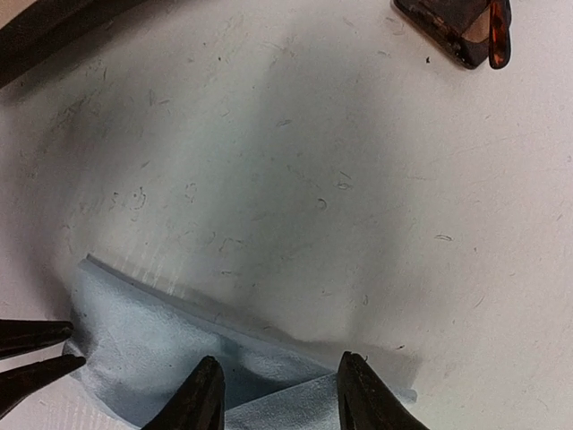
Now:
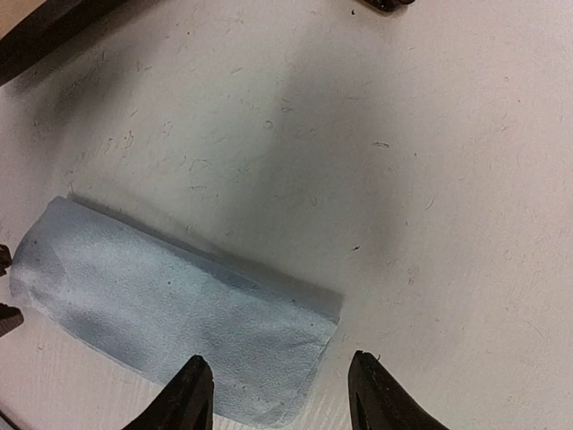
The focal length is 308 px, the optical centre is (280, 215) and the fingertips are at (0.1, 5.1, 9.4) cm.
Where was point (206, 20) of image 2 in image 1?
[244, 43]
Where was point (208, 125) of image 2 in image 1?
[244, 196]
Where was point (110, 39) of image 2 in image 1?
[114, 52]
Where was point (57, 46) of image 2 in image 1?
[52, 52]
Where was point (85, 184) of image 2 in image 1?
[86, 246]
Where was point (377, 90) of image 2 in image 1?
[446, 171]
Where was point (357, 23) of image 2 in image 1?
[431, 76]
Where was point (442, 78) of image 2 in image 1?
[514, 157]
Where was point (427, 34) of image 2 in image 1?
[504, 99]
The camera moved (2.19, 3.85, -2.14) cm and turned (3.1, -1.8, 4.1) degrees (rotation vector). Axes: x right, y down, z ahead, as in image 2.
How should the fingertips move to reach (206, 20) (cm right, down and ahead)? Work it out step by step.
Match in image 1: (244, 43)
Lens distortion: too large to triangulate
Estimated depth: about 12.9 cm
Right of the camera: about -3.7 cm
Down from the camera: about -9.7 cm
Offset = (right, down, depth) - fingertips = (-3.7, -9.7, 12.9) - (0.1, 5.1, 9.4) = (-3.8, -14.8, 3.5) cm
Would closing now pinch that exact spot? no
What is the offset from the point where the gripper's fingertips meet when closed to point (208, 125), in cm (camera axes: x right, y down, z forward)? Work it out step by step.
Match in image 1: (244, 196)
Lens distortion: small
Corrected for the turn = (244, 196) rotated by (-3.1, 1.8, -4.1) degrees = (253, 215)
Parallax in y = 215 - 125 = 90 px
Pixels from centre = 215 - 215 = 0 px
Depth = (focal length * move down - pixels from centre * move ahead) / parallax = (308 * 3.85 - 0 * (-2.14)) / 90 = (1185.8 - 0) / 90 = 1185.8 / 90 = 13.2 cm
Right of the camera: about -3.2 cm
Down from the camera: about -4.0 cm
Offset = (right, down, depth) - fingertips = (-3.2, -4.0, 13.2) - (0.1, 5.1, 9.4) = (-3.3, -9.1, 3.8) cm
Would closing now pinch that exact spot? no
